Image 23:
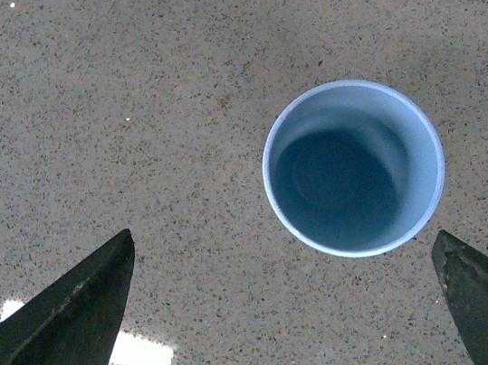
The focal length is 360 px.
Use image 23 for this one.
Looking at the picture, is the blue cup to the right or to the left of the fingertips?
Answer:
right
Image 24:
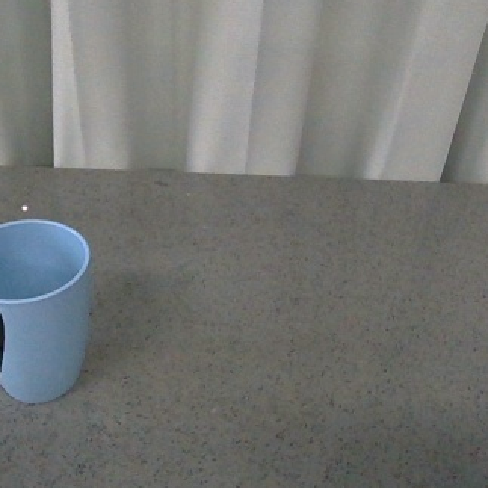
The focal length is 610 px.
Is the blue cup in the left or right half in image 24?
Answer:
left
